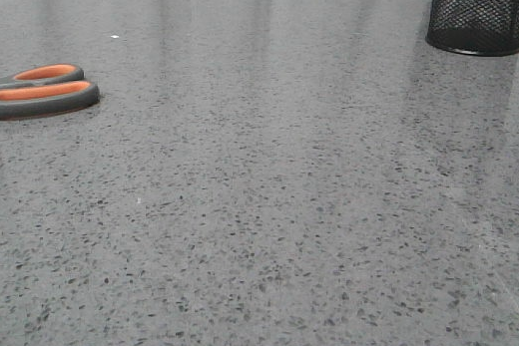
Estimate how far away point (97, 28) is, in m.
0.733
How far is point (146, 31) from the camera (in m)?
0.690
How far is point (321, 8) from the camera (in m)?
0.680
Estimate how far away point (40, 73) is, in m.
0.372
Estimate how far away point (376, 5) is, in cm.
72.2
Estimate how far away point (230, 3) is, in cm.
68.2
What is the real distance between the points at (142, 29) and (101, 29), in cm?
8.8
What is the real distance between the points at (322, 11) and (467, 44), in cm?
28.1
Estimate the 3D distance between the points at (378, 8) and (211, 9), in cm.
24.7
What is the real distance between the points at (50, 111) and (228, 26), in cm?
40.5
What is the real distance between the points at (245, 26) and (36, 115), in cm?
42.1
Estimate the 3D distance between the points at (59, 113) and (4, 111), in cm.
3.3
